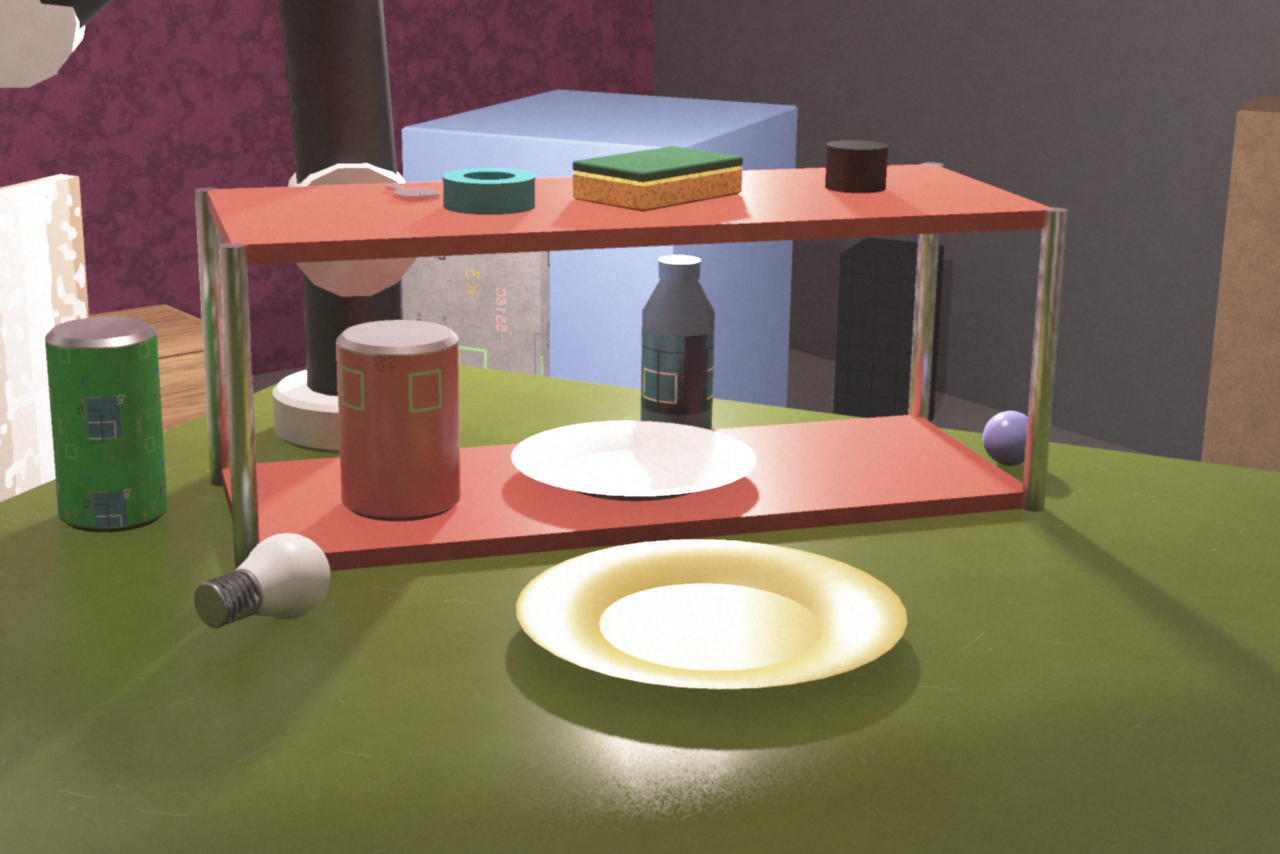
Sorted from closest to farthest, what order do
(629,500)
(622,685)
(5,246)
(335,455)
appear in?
(622,685) < (629,500) < (335,455) < (5,246)

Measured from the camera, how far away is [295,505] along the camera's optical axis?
120.3 cm

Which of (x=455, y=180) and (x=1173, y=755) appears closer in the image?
(x=1173, y=755)

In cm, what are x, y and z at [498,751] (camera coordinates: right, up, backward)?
(-6.6, -15.2, -90.7)

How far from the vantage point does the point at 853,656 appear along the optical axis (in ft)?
3.240

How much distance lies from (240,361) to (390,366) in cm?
10.4

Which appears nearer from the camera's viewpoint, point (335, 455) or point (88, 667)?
point (88, 667)

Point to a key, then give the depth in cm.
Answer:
[413,193], 119.9 cm

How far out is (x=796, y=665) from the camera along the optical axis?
0.981 m

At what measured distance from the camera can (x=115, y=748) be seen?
2.969ft

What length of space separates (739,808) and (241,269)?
1.368 feet

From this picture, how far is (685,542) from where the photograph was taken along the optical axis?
114.1cm

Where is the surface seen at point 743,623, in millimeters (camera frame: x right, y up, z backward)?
(56, -107, -1050)

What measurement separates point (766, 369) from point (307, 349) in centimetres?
202.5

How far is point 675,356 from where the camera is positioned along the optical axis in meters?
1.379

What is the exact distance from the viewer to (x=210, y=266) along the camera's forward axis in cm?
123.0

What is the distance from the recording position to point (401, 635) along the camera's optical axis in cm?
103.8

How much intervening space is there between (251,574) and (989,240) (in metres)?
3.883
